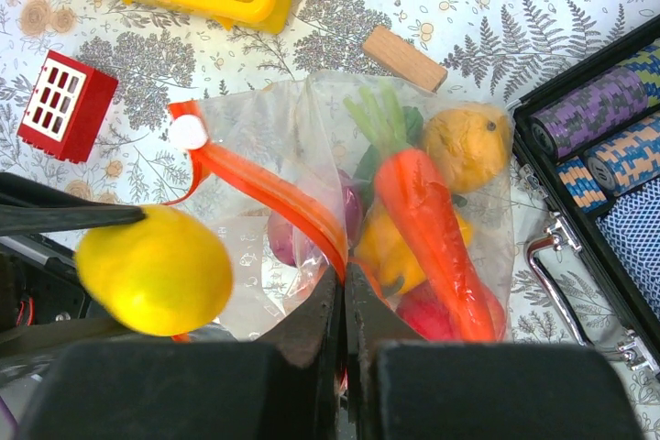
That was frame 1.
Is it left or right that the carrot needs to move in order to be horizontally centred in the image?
left
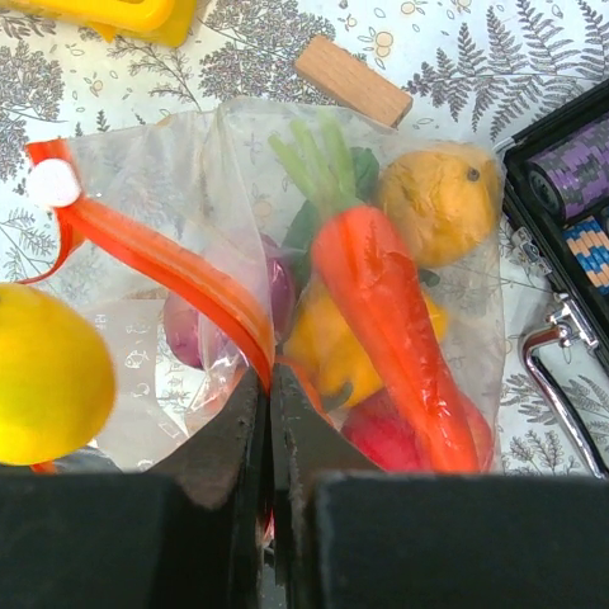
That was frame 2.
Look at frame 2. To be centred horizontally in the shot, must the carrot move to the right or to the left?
left
